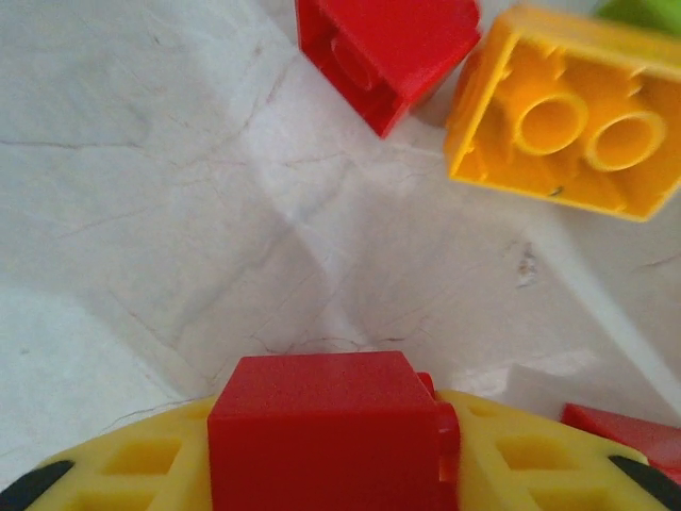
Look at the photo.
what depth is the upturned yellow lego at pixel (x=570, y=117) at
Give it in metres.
0.083 m from the camera.

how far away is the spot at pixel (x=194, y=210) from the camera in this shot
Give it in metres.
It's roughly 0.106 m from the lens.

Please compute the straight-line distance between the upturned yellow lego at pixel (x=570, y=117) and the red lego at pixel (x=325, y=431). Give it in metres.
Just about 0.076 m.

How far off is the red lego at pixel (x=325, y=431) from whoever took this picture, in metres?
Maybe 0.066 m.

